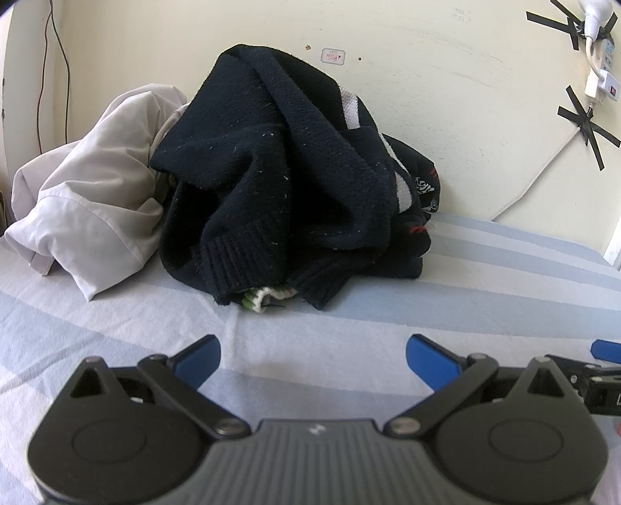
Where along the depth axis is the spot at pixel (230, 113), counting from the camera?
~9.3 inches
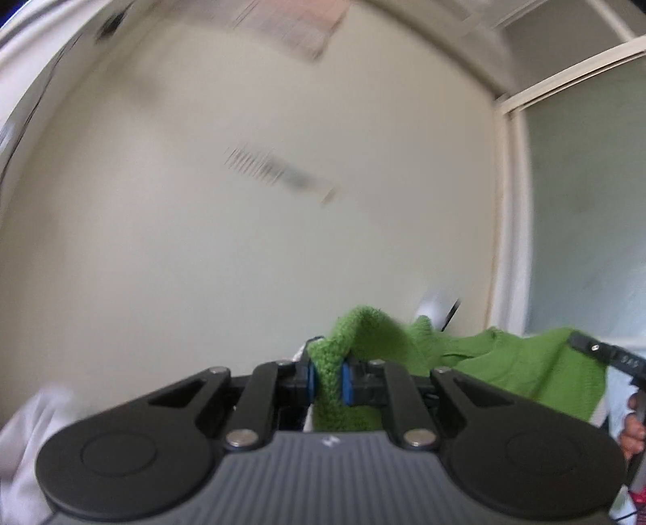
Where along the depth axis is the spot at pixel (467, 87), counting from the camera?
~35.2 inches
